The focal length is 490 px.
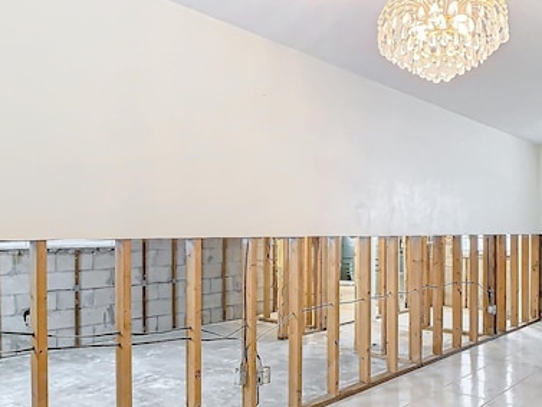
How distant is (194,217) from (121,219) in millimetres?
434

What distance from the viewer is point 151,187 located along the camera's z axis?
2.72 metres

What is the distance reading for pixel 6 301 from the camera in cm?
563

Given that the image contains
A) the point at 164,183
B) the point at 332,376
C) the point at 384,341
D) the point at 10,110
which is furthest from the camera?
the point at 384,341

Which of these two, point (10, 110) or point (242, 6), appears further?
point (242, 6)

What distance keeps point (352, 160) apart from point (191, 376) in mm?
2054

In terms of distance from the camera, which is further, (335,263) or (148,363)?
(148,363)

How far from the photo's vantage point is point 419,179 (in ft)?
15.0

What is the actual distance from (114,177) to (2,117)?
536 mm

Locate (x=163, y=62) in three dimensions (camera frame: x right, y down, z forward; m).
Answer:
(-0.57, -0.75, 2.81)

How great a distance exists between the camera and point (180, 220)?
9.26 feet

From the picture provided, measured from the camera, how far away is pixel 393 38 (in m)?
2.05

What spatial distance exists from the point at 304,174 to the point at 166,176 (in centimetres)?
109

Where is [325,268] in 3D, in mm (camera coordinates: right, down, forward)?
(440, 520, 3857)

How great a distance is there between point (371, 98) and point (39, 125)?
2.62m

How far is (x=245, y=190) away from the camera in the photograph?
312cm

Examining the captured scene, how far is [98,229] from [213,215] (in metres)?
0.68

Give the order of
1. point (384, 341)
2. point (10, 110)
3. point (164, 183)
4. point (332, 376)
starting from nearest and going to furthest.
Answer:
point (10, 110), point (164, 183), point (332, 376), point (384, 341)

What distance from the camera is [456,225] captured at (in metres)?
5.08

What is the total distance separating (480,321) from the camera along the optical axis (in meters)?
6.03

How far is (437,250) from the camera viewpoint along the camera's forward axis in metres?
4.91

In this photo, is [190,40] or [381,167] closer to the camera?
[190,40]

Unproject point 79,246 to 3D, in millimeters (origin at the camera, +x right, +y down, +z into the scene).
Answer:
(-2304, 544, 6184)
